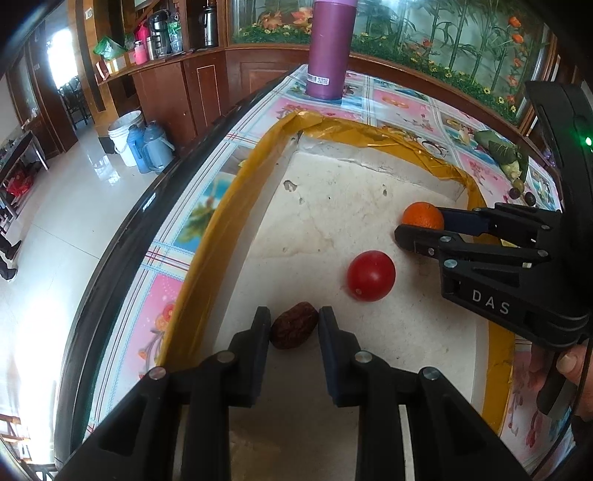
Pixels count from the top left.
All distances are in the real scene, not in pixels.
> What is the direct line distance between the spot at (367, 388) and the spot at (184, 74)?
Roughly 140.7 centimeters
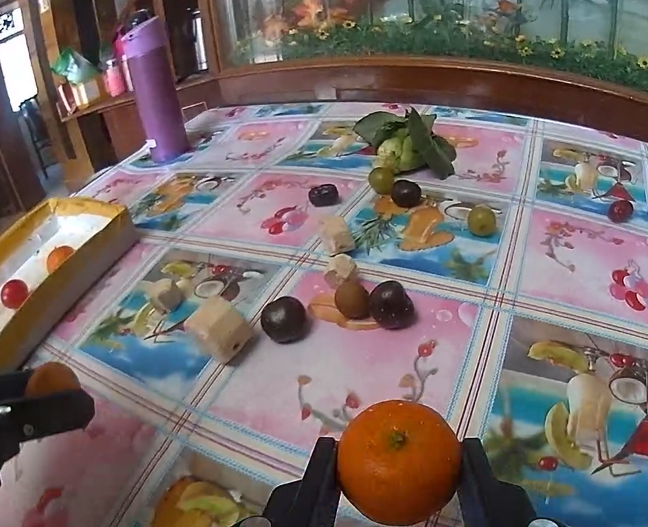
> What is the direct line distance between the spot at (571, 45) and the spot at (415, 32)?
Roughly 48.0 centimeters
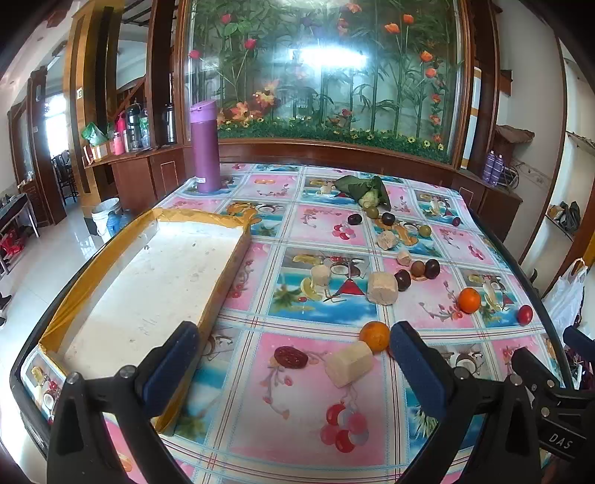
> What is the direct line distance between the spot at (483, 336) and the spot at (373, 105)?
Roughly 135.0 centimeters
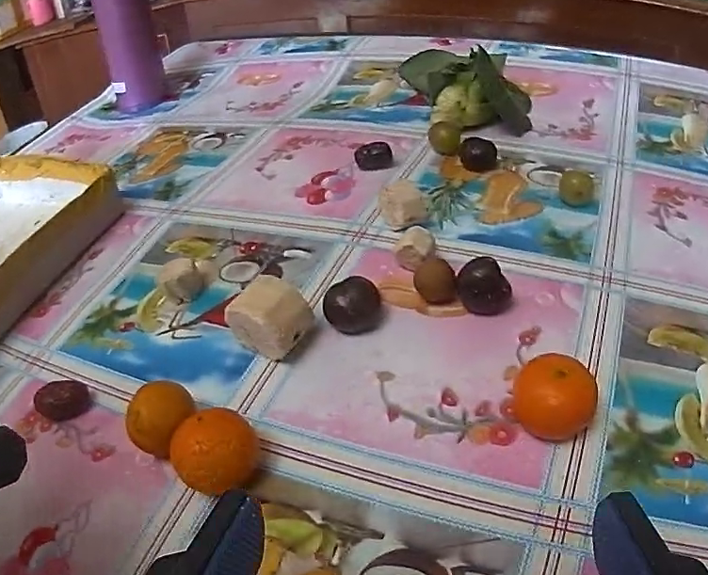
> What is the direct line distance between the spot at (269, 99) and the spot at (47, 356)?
Roughly 35.6 centimeters
